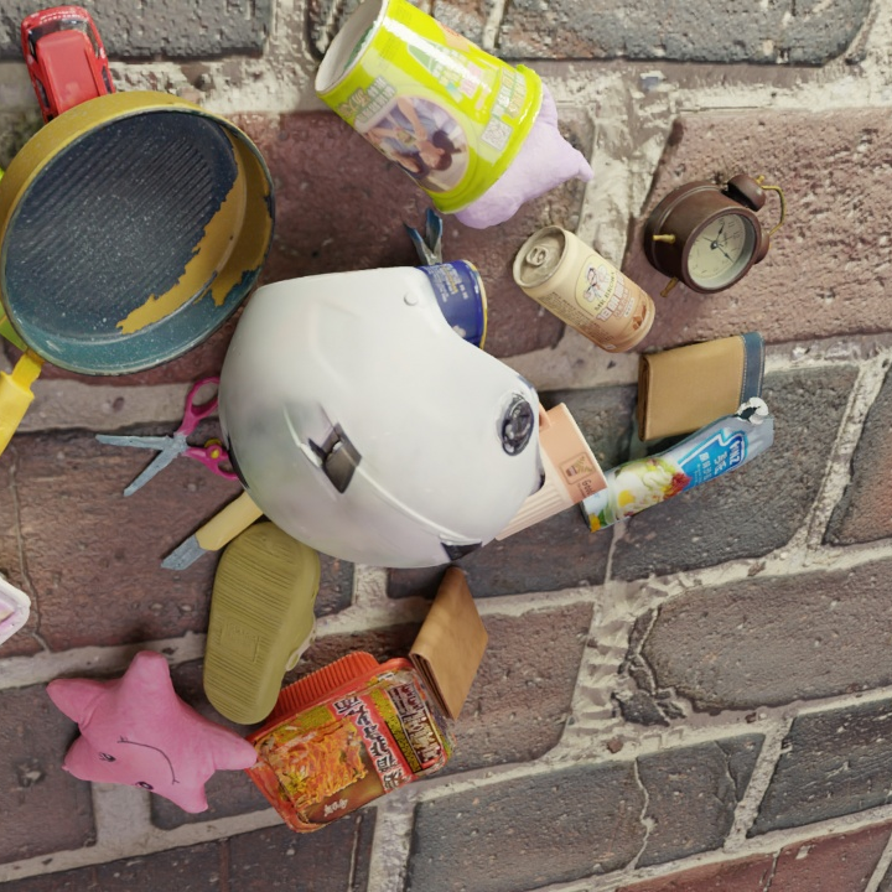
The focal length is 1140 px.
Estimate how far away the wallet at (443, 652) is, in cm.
107.3
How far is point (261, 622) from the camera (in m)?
0.954
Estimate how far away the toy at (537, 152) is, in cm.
84.4
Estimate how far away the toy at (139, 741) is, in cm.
101.9
